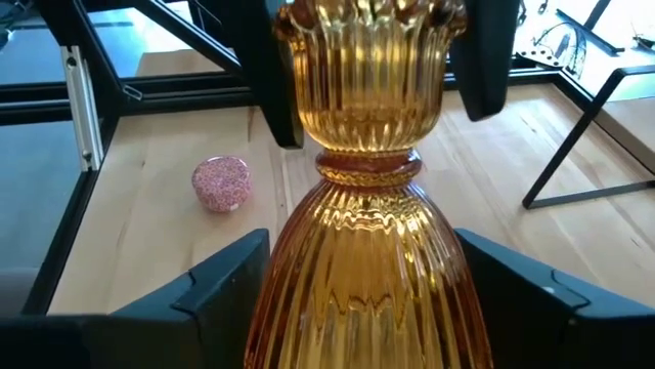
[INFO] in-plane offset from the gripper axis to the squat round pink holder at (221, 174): Left by 5.3in; down by 2.5in.
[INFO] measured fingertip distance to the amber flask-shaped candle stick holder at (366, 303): 1.7in.
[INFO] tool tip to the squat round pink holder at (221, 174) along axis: 9.9in.
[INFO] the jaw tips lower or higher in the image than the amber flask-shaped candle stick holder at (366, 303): Higher.
